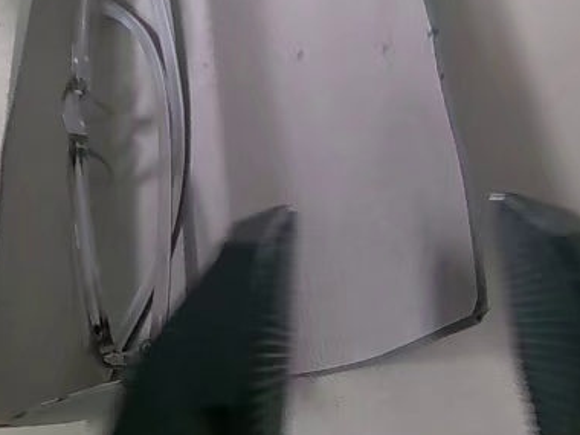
**Question:** How far does the camera sit from point column 168, row 264? No need to be exact.
**Answer:** 0.17m

**Question:** From this vantage point, how far off is point column 219, row 52? No need to be exact.
**Answer:** 0.18m

**Question:** point column 577, row 154 or point column 116, row 125 nearer to camera
**Answer:** point column 577, row 154

